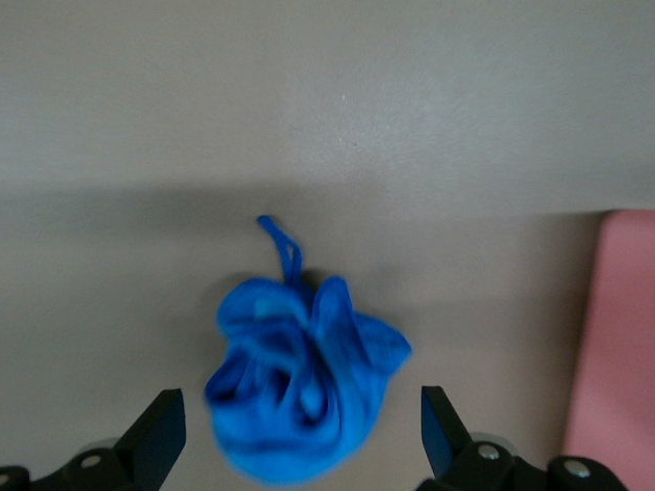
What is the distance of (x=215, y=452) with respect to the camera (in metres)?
0.271

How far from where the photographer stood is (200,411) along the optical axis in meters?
0.265

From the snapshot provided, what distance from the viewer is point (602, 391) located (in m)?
0.234

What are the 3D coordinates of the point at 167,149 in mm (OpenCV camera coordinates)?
(-91, -54, 229)

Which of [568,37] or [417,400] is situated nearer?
[568,37]

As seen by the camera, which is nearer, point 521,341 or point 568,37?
point 568,37

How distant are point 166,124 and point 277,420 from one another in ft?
0.593

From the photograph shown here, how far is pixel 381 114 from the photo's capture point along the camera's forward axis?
228mm

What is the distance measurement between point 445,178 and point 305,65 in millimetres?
102

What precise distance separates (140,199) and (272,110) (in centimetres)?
9.3

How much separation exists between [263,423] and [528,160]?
220 millimetres

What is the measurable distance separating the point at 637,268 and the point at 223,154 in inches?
9.37

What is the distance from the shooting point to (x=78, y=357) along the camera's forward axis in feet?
0.829

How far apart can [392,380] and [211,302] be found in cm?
12.8

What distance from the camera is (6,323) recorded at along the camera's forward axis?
0.809ft

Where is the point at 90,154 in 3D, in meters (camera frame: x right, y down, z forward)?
(-0.135, -0.052, 0.228)

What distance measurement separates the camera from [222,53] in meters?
0.219

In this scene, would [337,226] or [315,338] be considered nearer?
[315,338]

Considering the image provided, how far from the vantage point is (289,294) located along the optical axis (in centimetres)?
21.5

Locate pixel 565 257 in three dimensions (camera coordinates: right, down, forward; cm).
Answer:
(14.8, 0.8, 24.8)

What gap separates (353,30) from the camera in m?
0.219
